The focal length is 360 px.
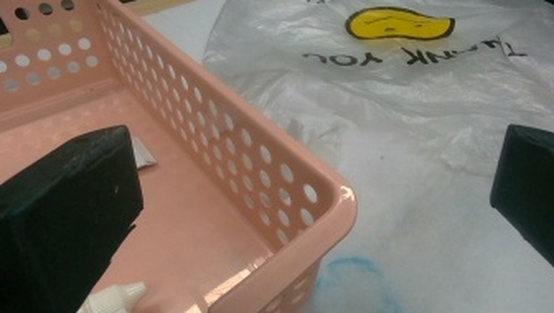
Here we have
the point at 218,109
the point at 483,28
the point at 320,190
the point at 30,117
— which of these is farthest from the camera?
the point at 483,28

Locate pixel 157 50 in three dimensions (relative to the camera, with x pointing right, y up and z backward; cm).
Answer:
(-7.1, 6.3, -21.8)

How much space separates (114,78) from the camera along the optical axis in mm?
322

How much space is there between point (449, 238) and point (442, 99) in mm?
143

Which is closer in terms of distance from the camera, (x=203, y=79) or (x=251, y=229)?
(x=203, y=79)

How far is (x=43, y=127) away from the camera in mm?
281

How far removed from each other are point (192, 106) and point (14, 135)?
0.16 metres

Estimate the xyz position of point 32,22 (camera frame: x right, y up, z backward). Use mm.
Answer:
(-178, 98, -272)

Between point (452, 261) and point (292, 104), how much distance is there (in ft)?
0.56

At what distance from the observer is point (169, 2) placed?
0.49m

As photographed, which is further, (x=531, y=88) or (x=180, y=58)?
(x=531, y=88)

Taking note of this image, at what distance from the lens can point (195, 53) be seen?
1.195 feet

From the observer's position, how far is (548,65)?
0.34 meters

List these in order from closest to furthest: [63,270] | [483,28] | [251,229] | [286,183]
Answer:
[63,270] < [286,183] < [251,229] < [483,28]

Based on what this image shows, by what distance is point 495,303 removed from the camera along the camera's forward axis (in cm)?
18.0

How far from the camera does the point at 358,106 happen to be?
300mm

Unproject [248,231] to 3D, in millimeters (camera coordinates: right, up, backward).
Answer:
(-17, -44, -213)

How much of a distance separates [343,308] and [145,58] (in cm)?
19.6

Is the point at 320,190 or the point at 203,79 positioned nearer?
the point at 320,190

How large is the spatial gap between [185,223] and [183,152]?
0.06 m

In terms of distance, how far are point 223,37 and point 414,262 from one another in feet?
0.99

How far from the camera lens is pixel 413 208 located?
0.23 m

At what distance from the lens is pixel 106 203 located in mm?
72
